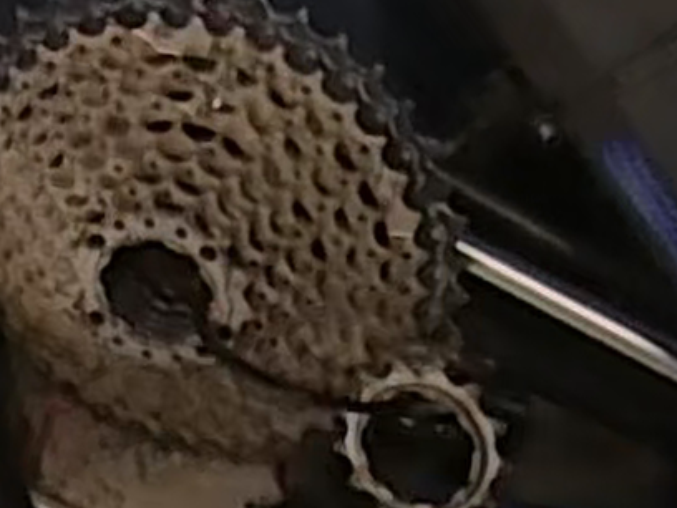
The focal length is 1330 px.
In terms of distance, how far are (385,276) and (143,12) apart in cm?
10.2

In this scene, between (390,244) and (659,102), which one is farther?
(390,244)

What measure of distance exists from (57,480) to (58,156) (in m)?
0.122

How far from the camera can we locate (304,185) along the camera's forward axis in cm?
36.9

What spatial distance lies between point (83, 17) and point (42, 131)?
37 mm

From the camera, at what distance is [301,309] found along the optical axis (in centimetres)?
38.3

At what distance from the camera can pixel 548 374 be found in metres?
0.443

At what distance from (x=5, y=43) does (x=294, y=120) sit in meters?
0.090

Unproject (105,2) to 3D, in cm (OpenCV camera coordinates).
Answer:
(-6.5, -7.0, 36.6)

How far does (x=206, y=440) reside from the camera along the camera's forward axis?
431 millimetres

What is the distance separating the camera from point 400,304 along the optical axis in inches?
15.26

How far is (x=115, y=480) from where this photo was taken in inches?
17.38

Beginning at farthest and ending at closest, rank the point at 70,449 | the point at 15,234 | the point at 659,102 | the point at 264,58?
the point at 70,449
the point at 15,234
the point at 264,58
the point at 659,102

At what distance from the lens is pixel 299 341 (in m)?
0.390

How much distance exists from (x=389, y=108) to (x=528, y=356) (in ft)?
0.382

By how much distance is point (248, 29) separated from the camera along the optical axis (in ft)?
1.178

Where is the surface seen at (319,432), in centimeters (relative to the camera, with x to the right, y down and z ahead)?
(-0.6, 5.6, 41.9)

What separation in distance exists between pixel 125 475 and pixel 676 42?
25.3cm

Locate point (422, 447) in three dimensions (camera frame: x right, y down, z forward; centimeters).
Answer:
(2.6, 6.0, 42.2)

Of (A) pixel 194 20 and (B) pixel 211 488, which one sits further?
(B) pixel 211 488

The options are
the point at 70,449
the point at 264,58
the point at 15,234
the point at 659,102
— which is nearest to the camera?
the point at 659,102

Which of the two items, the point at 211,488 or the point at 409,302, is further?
the point at 211,488

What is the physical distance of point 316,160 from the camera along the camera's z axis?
367 mm
